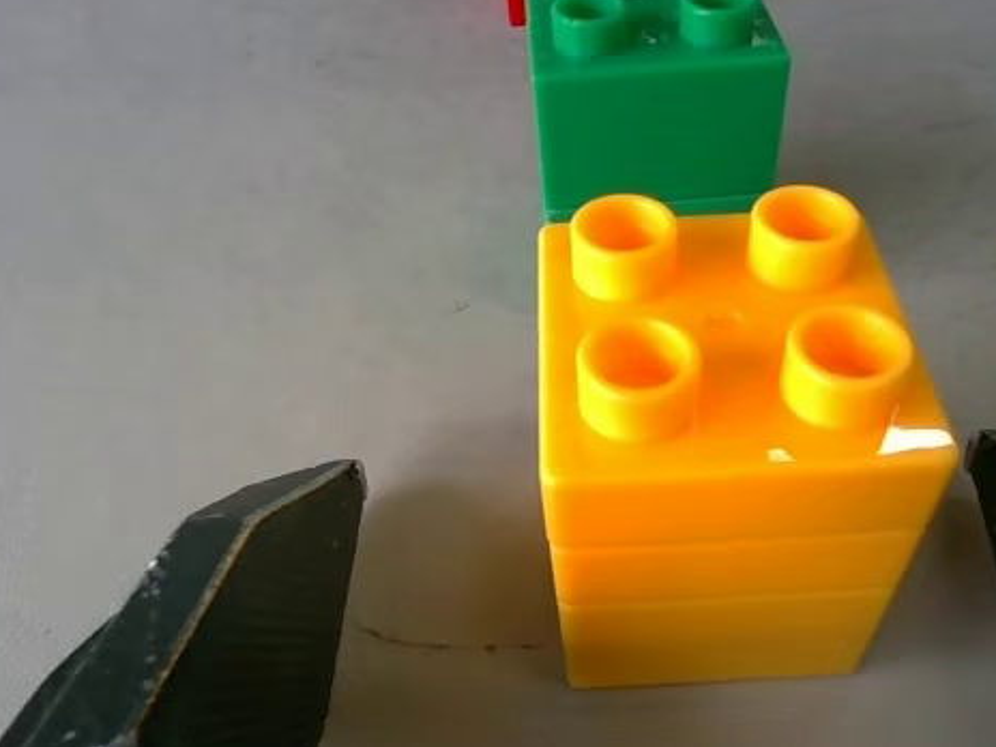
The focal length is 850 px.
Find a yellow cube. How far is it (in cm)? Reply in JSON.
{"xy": [733, 434], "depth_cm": 6.8}
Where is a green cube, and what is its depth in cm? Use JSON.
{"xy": [655, 80], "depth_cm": 10.4}
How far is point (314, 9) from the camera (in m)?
0.19
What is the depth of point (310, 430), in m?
0.11
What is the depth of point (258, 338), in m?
0.12
